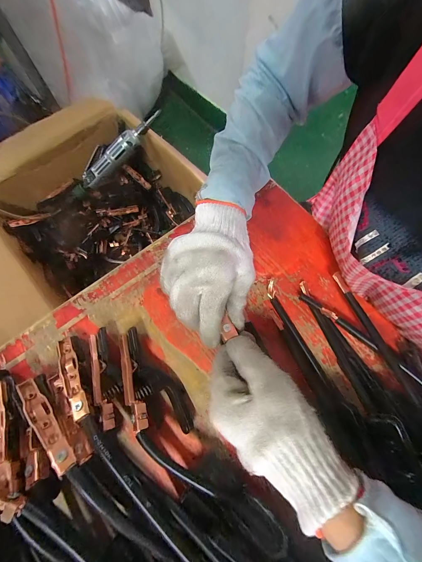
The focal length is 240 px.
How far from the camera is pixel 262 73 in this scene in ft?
0.826

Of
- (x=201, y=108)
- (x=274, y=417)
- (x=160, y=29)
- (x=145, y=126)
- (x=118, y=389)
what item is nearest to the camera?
(x=274, y=417)

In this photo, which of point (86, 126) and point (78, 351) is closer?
point (78, 351)

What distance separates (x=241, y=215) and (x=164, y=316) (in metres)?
0.148

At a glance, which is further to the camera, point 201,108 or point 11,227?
point 201,108

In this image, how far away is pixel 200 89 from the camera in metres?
1.273

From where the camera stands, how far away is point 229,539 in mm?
184

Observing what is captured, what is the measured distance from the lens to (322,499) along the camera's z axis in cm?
13.7

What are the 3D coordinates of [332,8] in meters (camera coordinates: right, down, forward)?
(0.097, -0.217, 0.188)

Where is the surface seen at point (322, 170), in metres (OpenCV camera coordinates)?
(0.531, -0.526, 1.132)

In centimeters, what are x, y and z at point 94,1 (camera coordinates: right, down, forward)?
(-45.5, -109.3, 91.8)

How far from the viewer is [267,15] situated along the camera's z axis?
2.698 ft

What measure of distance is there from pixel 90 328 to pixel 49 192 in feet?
1.546

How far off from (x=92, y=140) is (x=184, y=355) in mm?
548

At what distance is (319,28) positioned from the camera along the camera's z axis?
197 millimetres

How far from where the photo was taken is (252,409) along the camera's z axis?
172 millimetres

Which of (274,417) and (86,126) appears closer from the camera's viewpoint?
(274,417)

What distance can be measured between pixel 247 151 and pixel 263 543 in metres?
0.355

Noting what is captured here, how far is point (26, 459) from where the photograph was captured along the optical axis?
0.669 feet

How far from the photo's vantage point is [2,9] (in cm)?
63.3

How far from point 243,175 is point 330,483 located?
265 millimetres

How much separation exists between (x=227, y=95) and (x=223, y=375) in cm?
165.9

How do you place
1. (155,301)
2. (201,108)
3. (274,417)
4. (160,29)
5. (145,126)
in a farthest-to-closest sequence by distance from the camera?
(201,108) → (160,29) → (145,126) → (155,301) → (274,417)
